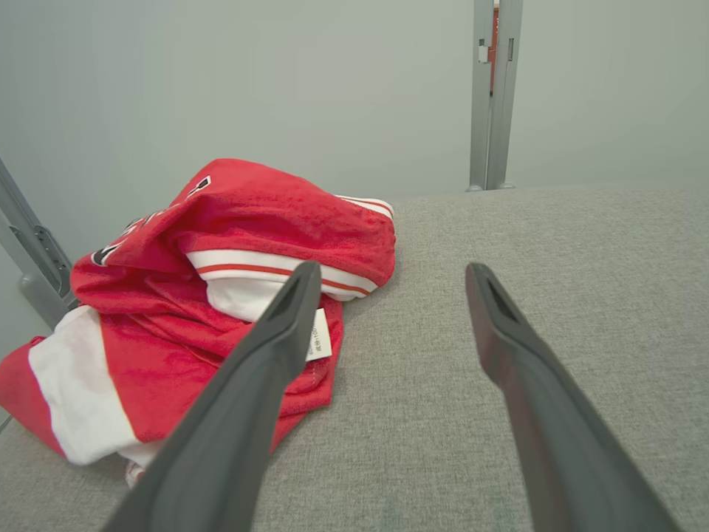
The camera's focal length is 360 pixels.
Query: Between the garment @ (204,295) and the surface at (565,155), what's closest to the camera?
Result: garment @ (204,295)
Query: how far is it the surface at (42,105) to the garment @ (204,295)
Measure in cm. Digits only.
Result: 79.3
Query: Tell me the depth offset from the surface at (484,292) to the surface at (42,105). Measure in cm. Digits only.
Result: 62.9
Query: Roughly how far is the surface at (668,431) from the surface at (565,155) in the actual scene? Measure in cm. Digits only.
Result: 64.3
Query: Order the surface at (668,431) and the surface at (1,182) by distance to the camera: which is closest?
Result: surface at (668,431)
